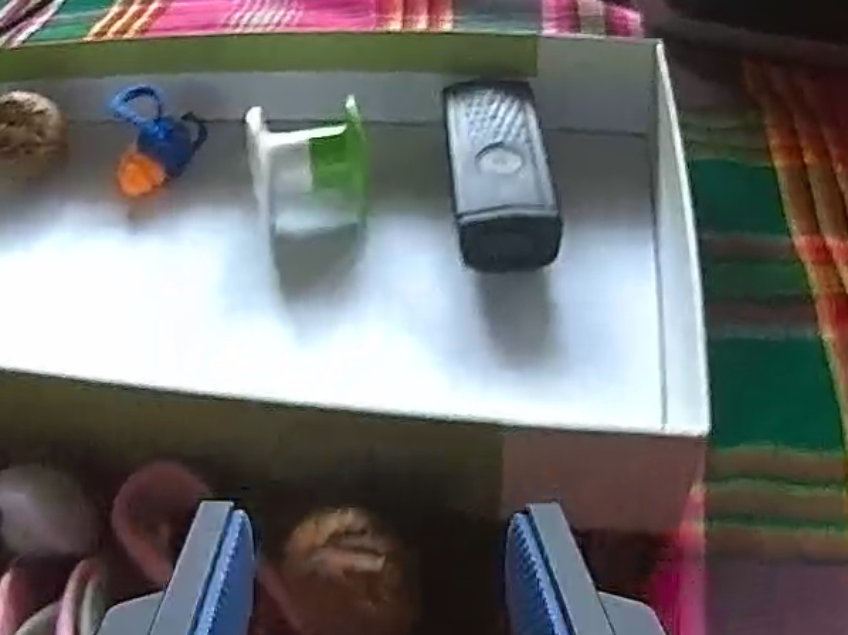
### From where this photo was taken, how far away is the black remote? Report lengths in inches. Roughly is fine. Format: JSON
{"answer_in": 9}

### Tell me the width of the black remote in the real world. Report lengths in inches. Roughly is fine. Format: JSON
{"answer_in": 1}

